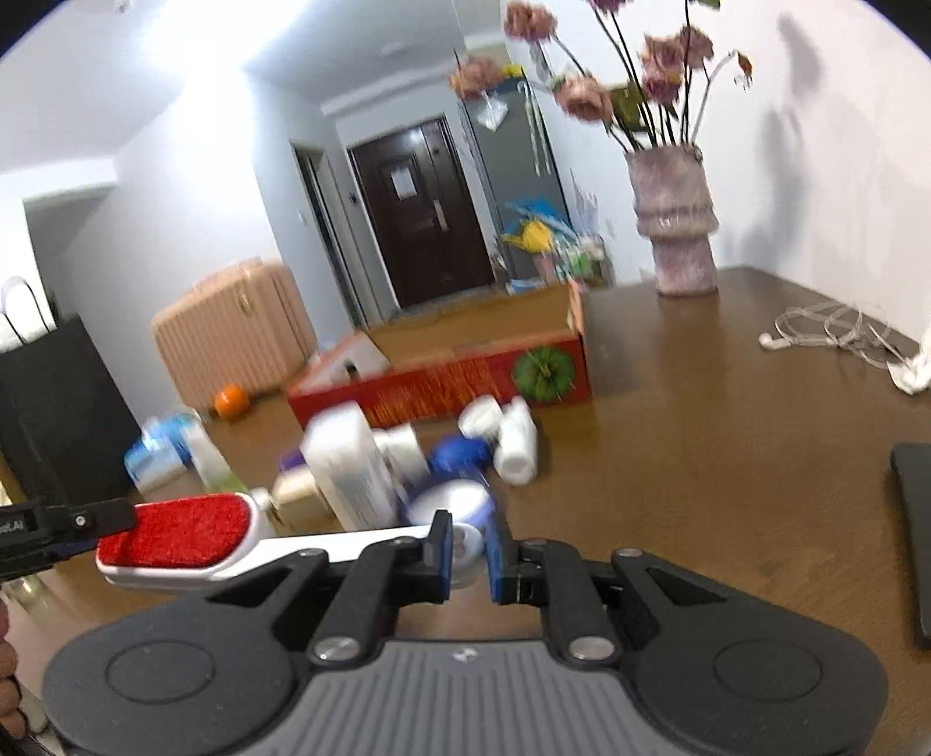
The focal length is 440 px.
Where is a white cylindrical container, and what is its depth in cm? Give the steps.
Position in the image: (515, 455)
Edges: (498, 441), (536, 441)
Apparent size = 536 - 498 = 38 px
True size ≈ 2.9 cm
Depth = focal length * true size / apparent size = 440 * 2.9 / 38 = 33.6 cm
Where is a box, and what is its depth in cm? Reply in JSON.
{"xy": [535, 363], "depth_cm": 38.7}
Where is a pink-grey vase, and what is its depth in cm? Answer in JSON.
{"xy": [674, 208], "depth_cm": 53.0}
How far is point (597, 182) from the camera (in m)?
1.741
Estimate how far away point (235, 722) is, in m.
0.037
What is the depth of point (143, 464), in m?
0.535
